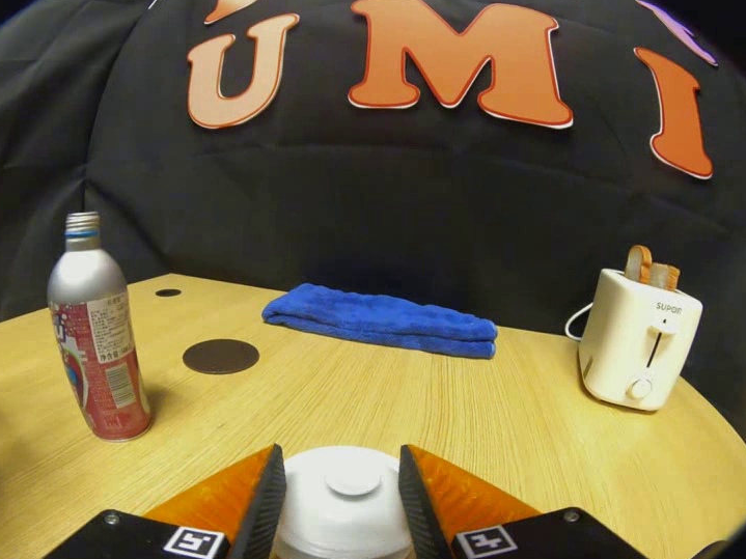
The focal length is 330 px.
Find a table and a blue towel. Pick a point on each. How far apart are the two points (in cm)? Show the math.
Table: at (532, 415), depth ≈ 30.8 cm
Blue towel: at (382, 319), depth ≈ 52.4 cm
Gap across the image ≈ 18.6 cm
Depth gap = 52.4 - 30.8 = 21.6 cm
Total distance = √(gap across the image² + depth gap²) = √(18.6² + 21.6²) = 28.5 cm
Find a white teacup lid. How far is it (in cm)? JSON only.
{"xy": [346, 509], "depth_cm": 12.0}
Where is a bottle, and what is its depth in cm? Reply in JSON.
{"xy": [97, 332], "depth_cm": 19.1}
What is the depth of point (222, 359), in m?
0.414
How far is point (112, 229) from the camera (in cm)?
71.9
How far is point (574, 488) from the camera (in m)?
0.188
